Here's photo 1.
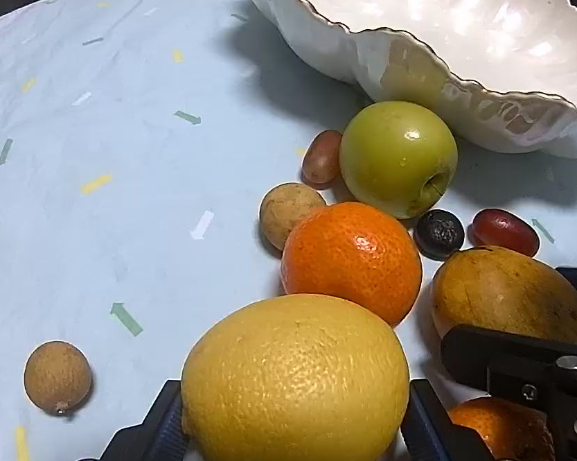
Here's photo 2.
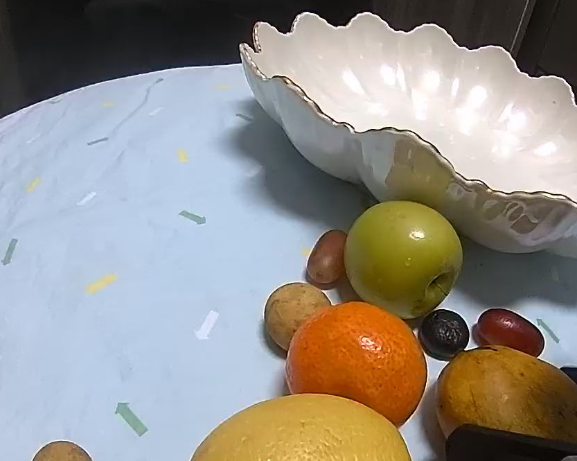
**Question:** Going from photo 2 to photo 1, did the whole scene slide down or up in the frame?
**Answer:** up

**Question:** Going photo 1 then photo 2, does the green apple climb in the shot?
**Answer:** no

